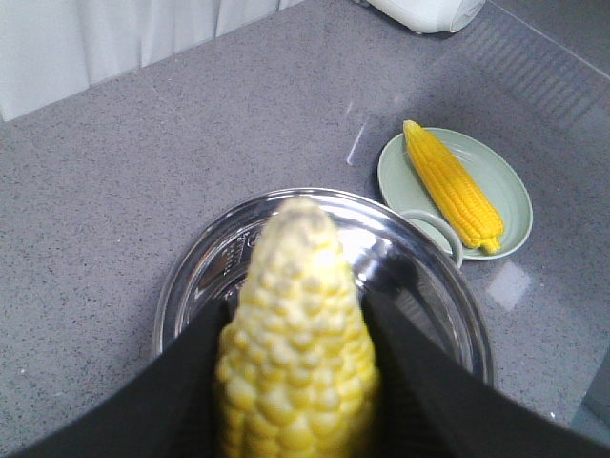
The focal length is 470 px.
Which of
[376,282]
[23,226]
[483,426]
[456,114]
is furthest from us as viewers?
[456,114]

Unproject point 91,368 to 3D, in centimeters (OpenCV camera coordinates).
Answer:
(-17.0, 13.5, 39.8)

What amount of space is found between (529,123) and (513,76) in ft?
0.345

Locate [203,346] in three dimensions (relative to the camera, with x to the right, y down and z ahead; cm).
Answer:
(-1.8, 2.8, 9.4)

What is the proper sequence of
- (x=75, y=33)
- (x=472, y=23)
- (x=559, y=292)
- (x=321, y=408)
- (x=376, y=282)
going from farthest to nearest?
(x=472, y=23) > (x=559, y=292) > (x=75, y=33) > (x=376, y=282) > (x=321, y=408)

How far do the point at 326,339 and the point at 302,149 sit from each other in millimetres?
505

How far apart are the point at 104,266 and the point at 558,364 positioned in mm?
472

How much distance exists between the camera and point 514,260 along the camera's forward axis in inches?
22.04

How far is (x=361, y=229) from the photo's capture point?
0.398m

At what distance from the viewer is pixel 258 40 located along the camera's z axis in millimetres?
685

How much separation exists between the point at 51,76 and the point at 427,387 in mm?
554

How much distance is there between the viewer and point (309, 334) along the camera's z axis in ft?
0.300

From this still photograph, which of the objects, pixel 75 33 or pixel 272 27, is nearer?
pixel 75 33

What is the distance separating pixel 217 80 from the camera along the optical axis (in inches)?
24.48

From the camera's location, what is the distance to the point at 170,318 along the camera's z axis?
30.3cm

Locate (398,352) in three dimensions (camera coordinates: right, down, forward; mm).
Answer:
(20, 27, 90)

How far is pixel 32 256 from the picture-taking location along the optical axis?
0.441m

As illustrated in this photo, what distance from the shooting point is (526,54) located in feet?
2.678

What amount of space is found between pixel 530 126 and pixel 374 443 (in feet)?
2.366

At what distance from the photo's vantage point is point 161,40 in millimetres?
600

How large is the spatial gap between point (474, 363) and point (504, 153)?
1.339 feet
